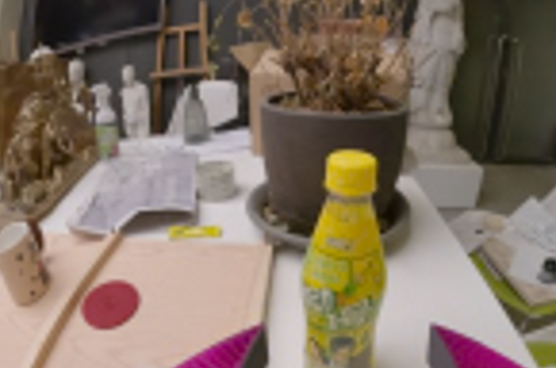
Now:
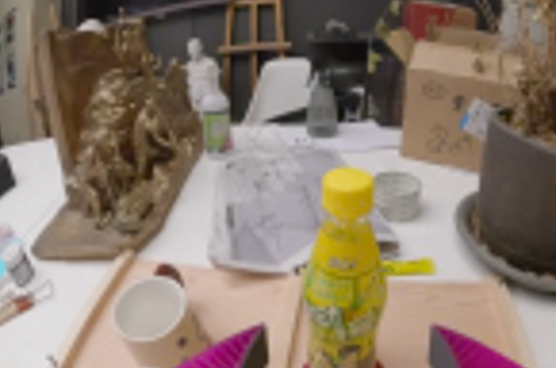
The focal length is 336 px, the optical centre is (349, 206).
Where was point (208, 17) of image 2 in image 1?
[143, 44]
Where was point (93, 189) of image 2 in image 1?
[10, 181]
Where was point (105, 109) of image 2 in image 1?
[24, 123]
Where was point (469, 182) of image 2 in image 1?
hidden
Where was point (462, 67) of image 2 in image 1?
hidden
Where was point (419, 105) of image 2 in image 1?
[261, 105]
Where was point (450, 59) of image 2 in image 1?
hidden
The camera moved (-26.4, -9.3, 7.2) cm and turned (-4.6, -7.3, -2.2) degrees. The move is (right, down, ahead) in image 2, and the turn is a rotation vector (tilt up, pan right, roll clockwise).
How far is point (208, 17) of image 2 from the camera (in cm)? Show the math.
In image 1: (143, 44)
Lens distortion: too large to triangulate
Depth: about 202.7 cm
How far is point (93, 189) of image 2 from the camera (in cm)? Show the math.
In image 1: (10, 181)
Lens distortion: too large to triangulate
Depth: about 43.6 cm
